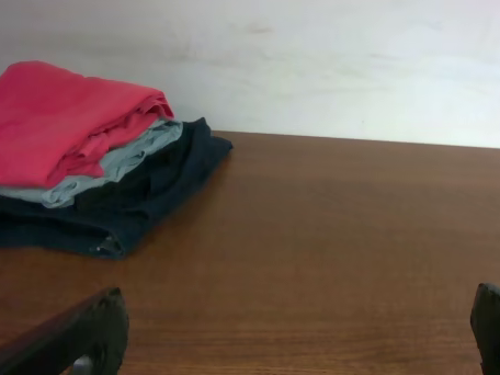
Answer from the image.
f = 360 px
Question: In image terms, is the needed movement of the pale grey garment at (127,156) to the left or to the right to align it with the gripper?
Answer: right

Question: Would the fingertips end up short of the pale grey garment at (127,156) if the gripper moved forward exactly 4.9 in?
Answer: Yep

